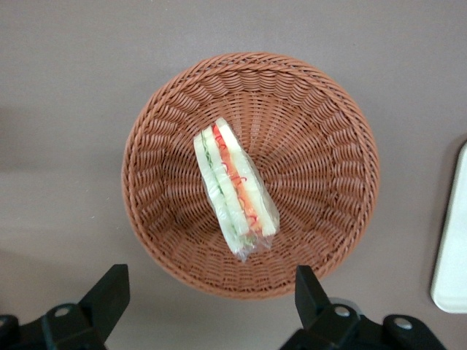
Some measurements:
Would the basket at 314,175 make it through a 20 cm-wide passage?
No
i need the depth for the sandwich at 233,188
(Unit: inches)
10.8 in
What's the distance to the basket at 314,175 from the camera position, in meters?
0.359 m
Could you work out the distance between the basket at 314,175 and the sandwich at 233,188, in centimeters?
13.2 cm
